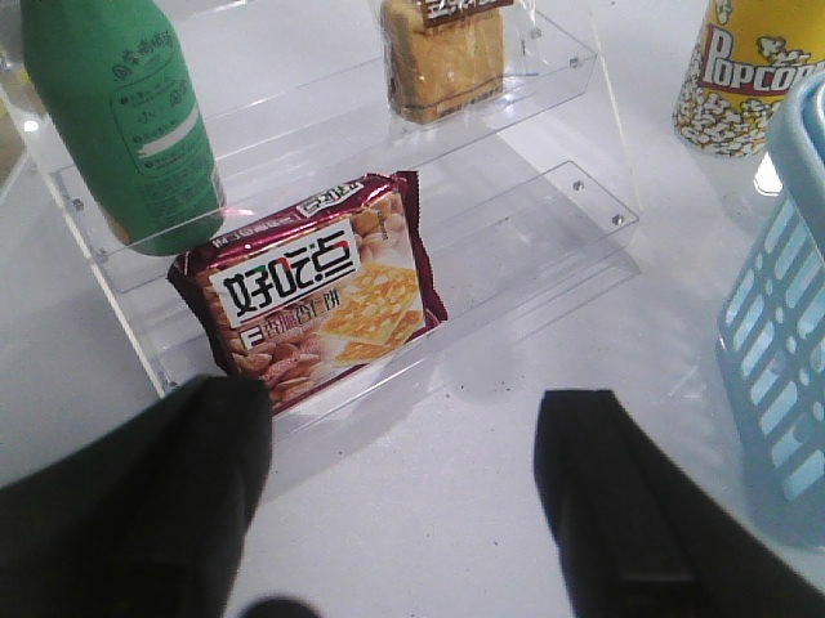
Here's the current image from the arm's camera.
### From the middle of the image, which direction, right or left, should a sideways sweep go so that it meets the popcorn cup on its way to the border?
Right

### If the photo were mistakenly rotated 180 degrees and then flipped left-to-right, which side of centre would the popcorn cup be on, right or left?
Right

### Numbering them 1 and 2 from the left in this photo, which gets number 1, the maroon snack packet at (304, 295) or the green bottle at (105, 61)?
The green bottle

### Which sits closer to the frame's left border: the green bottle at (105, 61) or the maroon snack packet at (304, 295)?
The green bottle

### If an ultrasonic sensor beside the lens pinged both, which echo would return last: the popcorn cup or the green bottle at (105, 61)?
The popcorn cup

